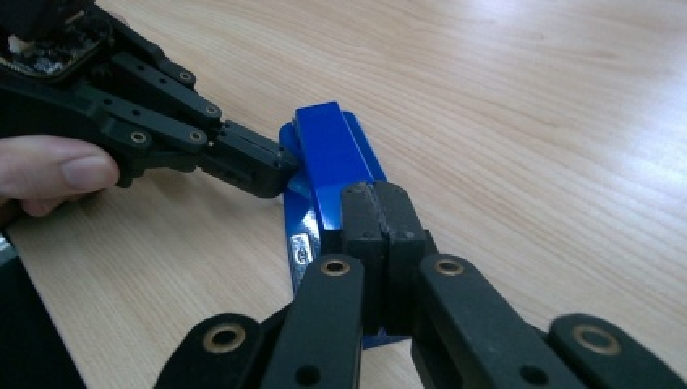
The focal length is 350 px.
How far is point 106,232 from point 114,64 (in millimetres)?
91

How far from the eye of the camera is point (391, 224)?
0.084 m

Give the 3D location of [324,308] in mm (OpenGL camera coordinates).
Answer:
(-3, -19, -59)

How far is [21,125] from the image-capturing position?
0.122m

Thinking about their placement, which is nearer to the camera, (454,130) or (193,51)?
(454,130)

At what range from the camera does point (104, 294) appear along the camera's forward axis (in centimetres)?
16.4

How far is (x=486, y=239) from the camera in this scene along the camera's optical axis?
0.166 m

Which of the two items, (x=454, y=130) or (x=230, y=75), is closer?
(x=454, y=130)

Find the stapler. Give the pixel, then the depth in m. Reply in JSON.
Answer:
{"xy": [328, 154], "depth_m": 0.136}

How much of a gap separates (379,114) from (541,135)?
9.7 cm

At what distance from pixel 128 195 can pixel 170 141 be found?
85 millimetres

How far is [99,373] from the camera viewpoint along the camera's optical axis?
0.142 metres

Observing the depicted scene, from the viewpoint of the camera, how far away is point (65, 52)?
0.127 m

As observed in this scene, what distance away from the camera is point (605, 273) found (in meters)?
0.151

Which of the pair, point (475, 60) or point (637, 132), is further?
point (475, 60)

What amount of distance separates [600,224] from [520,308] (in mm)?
62

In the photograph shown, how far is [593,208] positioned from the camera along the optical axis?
171 millimetres

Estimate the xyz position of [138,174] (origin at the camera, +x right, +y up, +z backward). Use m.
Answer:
(-0.083, 0.008, -0.142)
